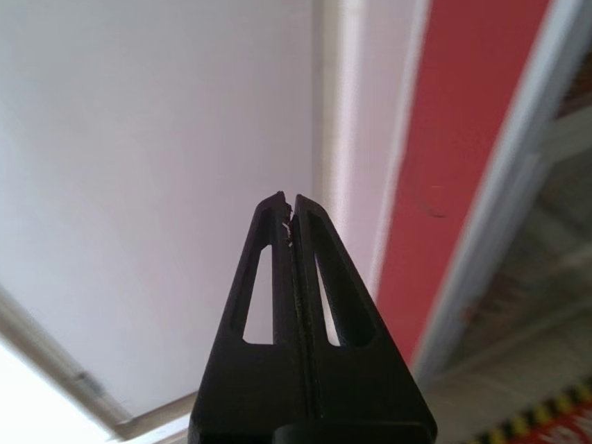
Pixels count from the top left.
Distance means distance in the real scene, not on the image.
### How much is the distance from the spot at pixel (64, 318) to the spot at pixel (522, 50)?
70.5 centimeters

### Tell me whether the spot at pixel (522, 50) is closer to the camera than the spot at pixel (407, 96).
Yes

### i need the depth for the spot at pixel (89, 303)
68.4 centimeters

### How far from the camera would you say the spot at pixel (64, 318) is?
68.1 centimeters

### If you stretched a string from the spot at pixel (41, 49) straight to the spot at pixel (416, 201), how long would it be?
56.5 centimeters

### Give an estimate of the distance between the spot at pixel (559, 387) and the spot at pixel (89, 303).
122.9 centimeters

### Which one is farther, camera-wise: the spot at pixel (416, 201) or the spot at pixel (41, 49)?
The spot at pixel (416, 201)

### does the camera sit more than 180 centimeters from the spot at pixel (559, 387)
No

